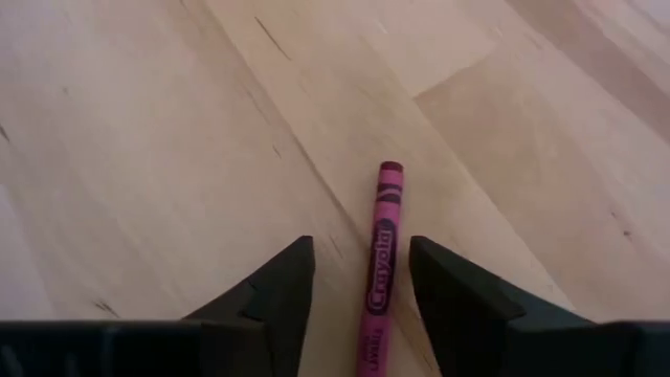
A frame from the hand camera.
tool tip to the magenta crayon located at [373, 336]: 27 millimeters
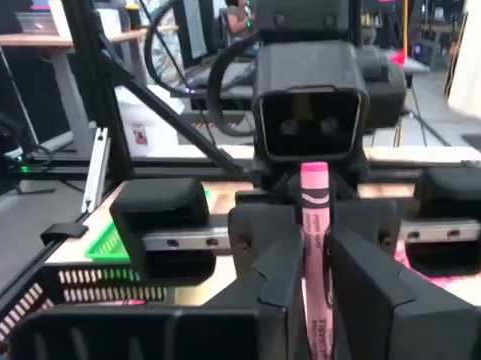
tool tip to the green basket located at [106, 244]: 371 millimeters
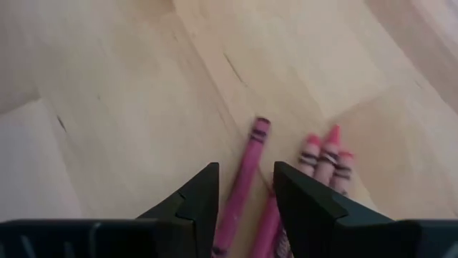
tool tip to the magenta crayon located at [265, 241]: 36 millimeters
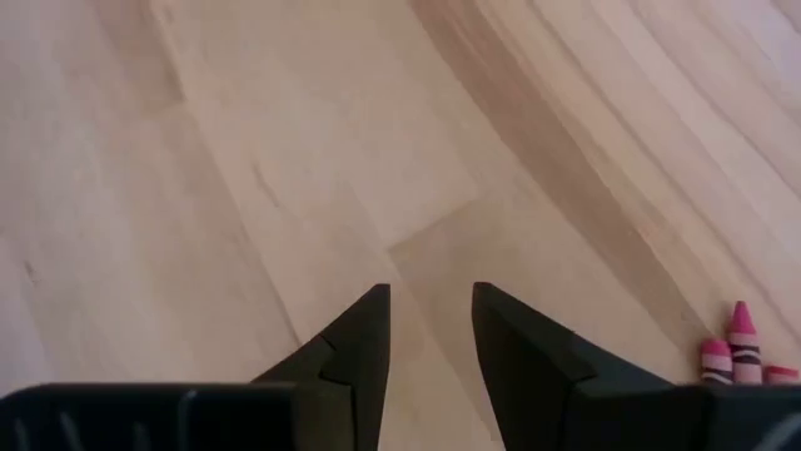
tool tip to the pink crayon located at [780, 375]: 137 millimeters
